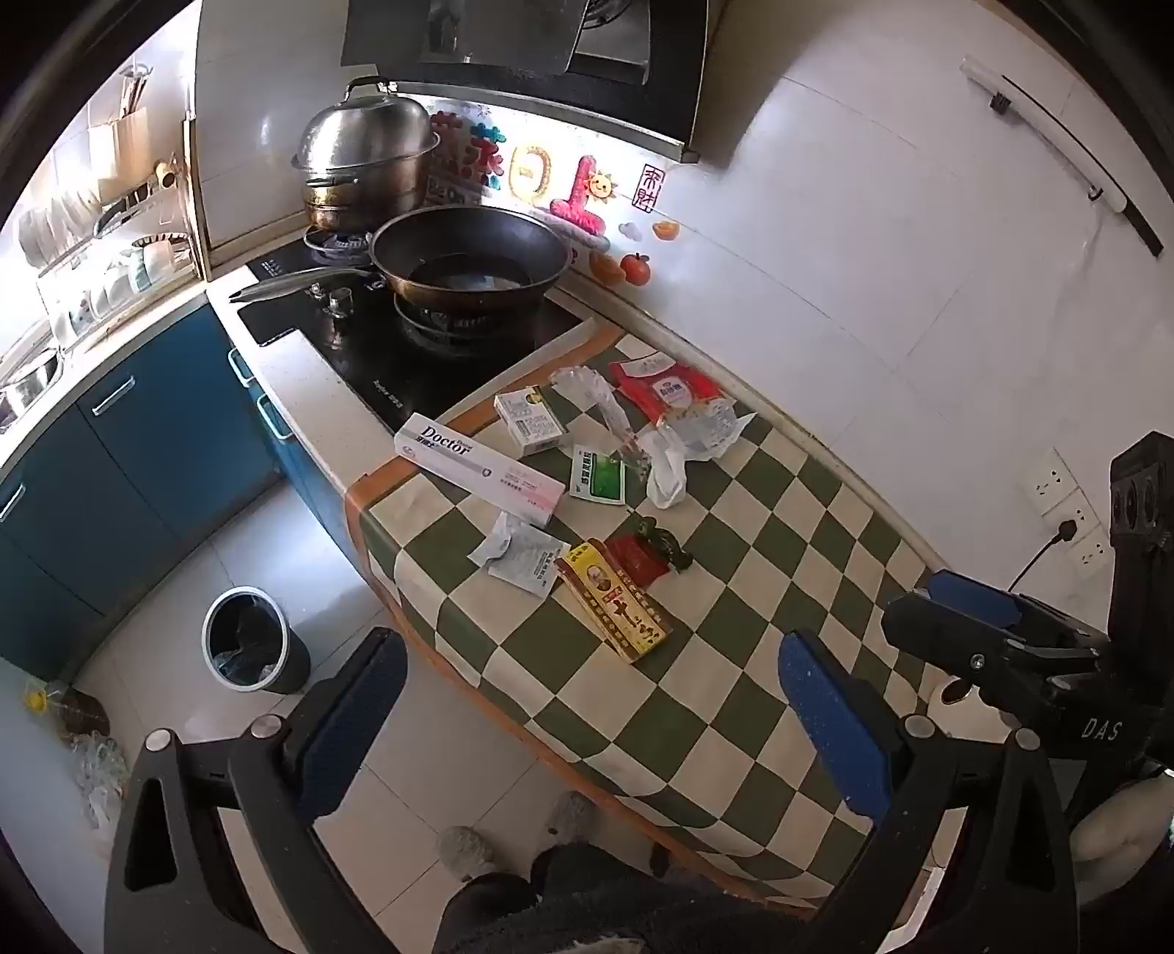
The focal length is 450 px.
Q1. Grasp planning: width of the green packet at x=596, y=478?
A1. Approximately 6.9cm.

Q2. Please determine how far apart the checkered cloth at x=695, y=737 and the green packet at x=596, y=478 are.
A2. Approximately 33.0cm.

